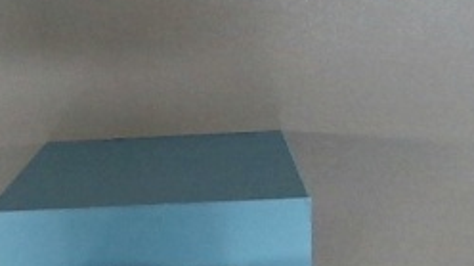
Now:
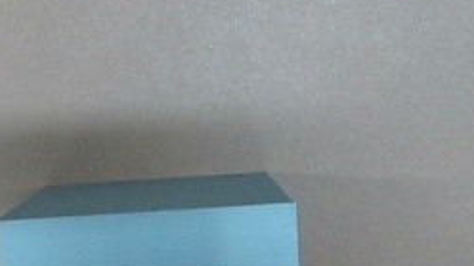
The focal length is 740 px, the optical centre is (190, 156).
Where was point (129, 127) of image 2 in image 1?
[132, 81]
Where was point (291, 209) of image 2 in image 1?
[305, 203]
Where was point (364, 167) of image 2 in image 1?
[387, 126]
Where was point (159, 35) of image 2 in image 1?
out of view
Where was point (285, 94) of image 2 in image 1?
[304, 47]
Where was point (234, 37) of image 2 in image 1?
out of view
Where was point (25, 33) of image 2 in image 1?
out of view
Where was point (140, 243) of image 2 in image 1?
[140, 237]
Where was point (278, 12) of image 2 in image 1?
out of view
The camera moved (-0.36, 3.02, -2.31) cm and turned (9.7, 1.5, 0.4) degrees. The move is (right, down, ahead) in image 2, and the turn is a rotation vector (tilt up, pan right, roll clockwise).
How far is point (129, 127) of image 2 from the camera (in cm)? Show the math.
Same point in image 1: (132, 81)
Lens distortion: small
Without the rotation = (132, 81) rotated by (-9.7, -1.5, -0.4) degrees = (113, 207)
Disparity in y = 207 − 127 = 80 px
Pixels from centre = 207 − 156 = 51 px
Depth = (focal length × move down − pixels from centre × move ahead) ÷ disparity = (740 × 3.02 − 51 × (-2.31)) ÷ 80 = (2234.8 − (-117.81)) ÷ 80 = 2352.61 ÷ 80 = 29.4 cm
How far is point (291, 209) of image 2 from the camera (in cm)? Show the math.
Same point in image 1: (305, 203)
Lens distortion: small
Without the rotation = (305, 203) rotated by (-9.7, -1.5, -0.4) degrees = (289, 330)
Disparity in y = 330 − 209 = 121 px
Pixels from centre = 330 − 156 = 174 px
Depth = (focal length × move down − pixels from centre × move ahead) ÷ disparity = (740 × 3.02 − 174 × (-2.31)) ÷ 121 = (2234.8 − (-401.94)) ÷ 121 = 2636.74 ÷ 121 = 21.8 cm
